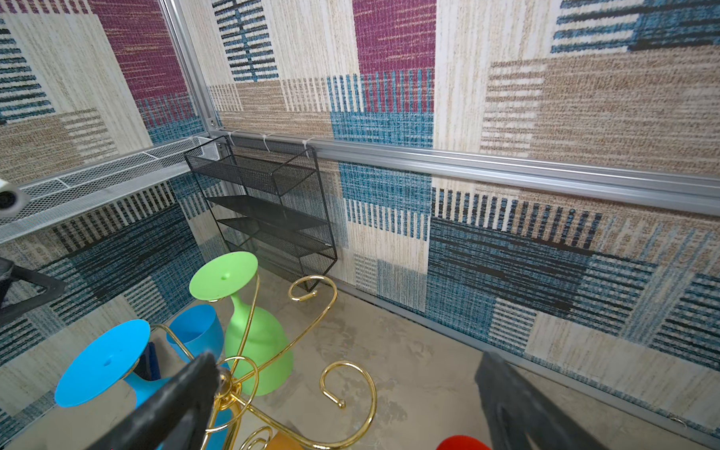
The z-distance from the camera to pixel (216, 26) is 57.9 cm.
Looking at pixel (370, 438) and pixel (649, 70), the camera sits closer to pixel (649, 70).
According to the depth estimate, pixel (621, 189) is 32.9 cm from the camera.
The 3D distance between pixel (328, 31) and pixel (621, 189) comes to 47.4 cm.
